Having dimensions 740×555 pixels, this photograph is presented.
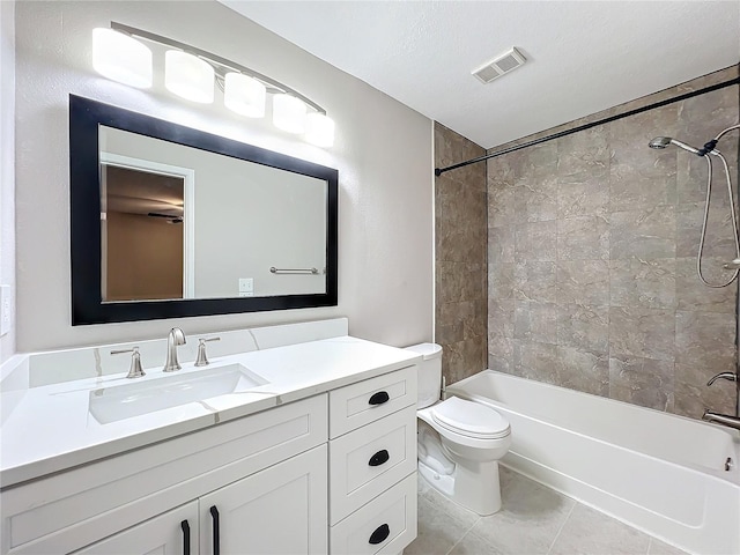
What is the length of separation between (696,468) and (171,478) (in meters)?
2.08

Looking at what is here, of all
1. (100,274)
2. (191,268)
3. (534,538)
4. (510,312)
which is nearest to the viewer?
(100,274)

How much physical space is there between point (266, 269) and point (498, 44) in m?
1.56

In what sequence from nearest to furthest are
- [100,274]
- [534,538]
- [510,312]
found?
[100,274]
[534,538]
[510,312]

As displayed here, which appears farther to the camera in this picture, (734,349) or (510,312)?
(510,312)

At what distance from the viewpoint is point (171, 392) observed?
1.01 meters

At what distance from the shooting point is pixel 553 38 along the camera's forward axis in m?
1.46

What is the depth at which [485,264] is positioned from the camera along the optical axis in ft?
8.95

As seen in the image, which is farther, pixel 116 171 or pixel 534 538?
pixel 534 538

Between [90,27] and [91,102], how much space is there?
26cm

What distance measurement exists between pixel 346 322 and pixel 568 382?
5.87 ft

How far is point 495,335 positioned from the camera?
271cm

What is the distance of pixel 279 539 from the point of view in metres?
0.87

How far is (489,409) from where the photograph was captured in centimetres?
176

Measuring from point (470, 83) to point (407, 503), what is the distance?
7.12 feet

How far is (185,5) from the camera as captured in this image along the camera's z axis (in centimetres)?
121

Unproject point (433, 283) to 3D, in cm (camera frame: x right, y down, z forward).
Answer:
(46, 5, 227)

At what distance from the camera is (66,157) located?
0.98m

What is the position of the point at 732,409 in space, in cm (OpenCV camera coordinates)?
(201, 73, 172)

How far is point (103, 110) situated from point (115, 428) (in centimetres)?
101

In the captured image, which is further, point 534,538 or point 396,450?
point 534,538

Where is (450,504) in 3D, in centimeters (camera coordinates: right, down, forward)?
(44, 124, 170)

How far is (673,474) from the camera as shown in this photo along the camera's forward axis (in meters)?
1.43
